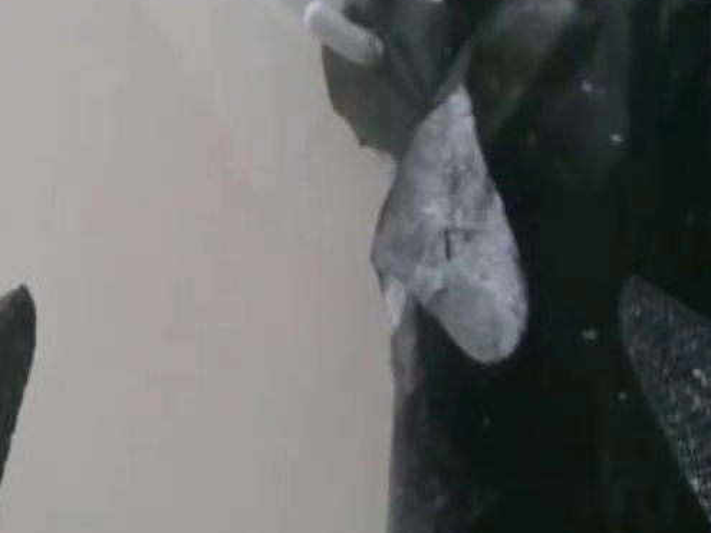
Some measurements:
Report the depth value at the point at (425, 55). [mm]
Approx. 175 mm

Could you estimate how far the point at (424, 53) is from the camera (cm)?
Approx. 18 cm

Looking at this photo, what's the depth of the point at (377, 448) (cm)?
Approx. 29 cm

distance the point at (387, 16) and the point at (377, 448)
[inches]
Approx. 6 in

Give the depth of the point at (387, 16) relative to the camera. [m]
Approx. 0.18 m

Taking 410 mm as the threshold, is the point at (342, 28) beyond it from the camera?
No

